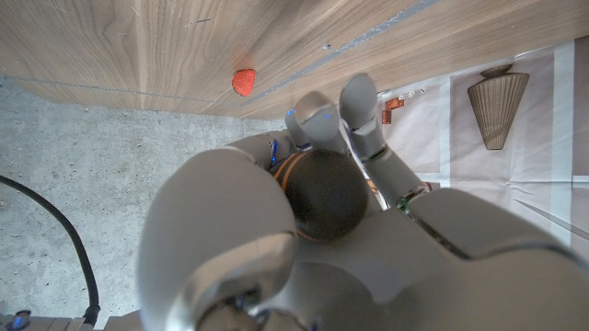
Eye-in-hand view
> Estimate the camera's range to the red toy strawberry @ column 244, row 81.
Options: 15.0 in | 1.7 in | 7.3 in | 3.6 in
15.0 in
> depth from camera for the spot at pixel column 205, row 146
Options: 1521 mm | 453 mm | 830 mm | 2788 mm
830 mm
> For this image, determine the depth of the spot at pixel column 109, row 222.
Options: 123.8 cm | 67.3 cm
67.3 cm
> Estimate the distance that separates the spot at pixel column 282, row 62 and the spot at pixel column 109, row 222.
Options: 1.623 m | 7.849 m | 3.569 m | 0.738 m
0.738 m
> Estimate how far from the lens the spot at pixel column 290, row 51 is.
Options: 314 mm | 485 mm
314 mm
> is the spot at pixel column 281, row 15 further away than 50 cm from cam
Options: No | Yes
No
